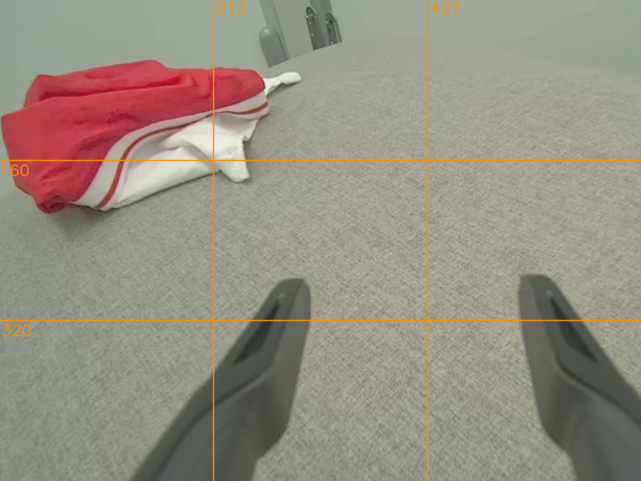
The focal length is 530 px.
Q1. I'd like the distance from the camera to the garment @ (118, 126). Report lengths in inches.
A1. 13.2 in

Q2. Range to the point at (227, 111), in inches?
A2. 14.6 in

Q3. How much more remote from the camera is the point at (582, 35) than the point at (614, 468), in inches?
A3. 23.2 in

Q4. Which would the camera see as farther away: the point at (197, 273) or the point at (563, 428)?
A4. the point at (197, 273)

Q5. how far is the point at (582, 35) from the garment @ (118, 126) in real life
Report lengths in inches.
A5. 23.4 in

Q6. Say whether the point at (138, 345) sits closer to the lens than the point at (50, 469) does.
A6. no

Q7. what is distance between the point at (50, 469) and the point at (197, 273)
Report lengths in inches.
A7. 4.0 in

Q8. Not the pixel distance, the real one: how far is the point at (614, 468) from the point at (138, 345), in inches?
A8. 8.6 in

